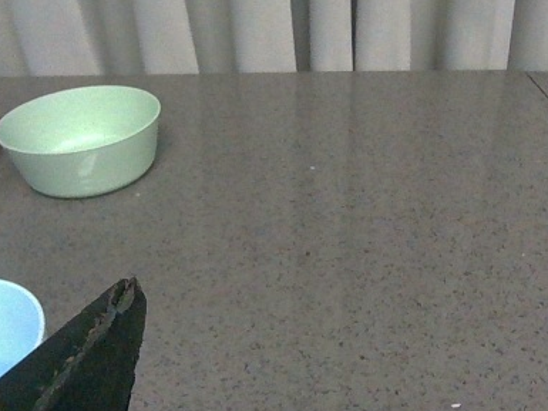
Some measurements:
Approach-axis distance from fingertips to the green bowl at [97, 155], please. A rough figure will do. 26 centimetres in the pointing direction.
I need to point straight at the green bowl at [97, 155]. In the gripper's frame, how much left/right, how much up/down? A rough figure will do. You'd move 15 centimetres left and 12 centimetres down.
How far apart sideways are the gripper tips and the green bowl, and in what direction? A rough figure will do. From here, 15 centimetres left.
